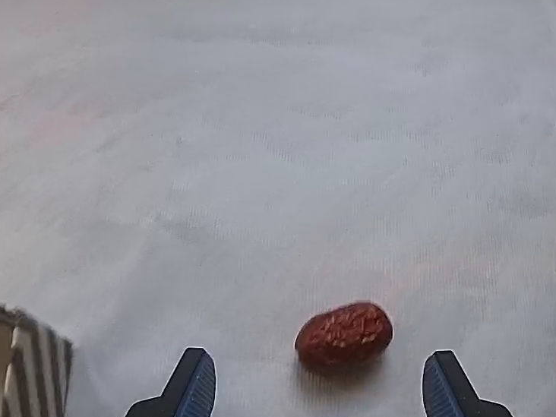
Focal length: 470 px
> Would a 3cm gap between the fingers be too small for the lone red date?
no
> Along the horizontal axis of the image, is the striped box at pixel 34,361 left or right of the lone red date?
left
